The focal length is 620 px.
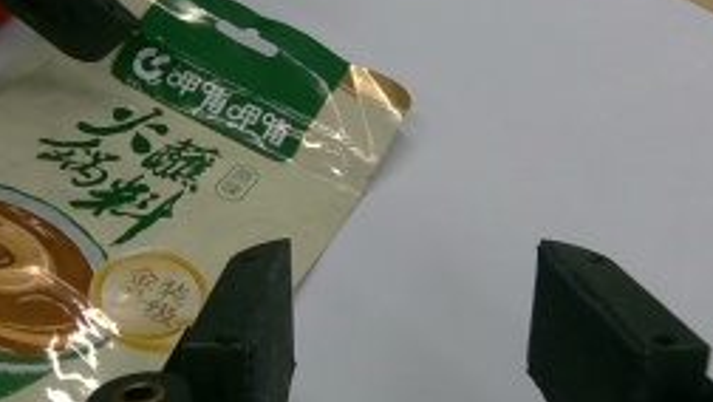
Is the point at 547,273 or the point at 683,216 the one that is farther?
the point at 683,216

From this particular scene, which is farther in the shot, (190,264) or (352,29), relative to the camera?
(352,29)

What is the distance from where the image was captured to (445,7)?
11.75 inches

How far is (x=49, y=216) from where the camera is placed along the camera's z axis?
16.0 centimetres

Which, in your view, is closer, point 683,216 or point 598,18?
point 683,216

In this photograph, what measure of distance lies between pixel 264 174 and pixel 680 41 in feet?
0.79

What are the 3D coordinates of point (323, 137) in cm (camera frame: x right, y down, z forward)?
(-1.1, -2.1, 21.2)

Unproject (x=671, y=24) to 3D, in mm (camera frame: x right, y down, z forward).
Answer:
(167, -93, 329)

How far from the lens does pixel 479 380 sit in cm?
16.5

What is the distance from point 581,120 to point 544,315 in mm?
180

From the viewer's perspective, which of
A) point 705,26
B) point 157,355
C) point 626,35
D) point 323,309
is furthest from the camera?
point 705,26

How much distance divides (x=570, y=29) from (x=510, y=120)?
3.46 inches

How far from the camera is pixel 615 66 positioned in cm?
29.1

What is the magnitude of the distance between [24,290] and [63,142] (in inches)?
2.18

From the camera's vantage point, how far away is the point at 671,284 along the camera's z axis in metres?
0.20

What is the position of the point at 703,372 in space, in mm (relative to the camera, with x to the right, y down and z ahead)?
(41, 20, 70)

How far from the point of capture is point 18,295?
0.14 meters

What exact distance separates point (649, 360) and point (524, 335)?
11.2cm

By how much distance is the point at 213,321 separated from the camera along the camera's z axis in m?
0.08

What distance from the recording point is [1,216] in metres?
0.16

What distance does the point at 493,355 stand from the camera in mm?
172

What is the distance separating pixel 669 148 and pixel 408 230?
13.0 cm

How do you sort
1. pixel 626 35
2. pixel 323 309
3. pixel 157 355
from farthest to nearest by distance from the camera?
pixel 626 35, pixel 323 309, pixel 157 355
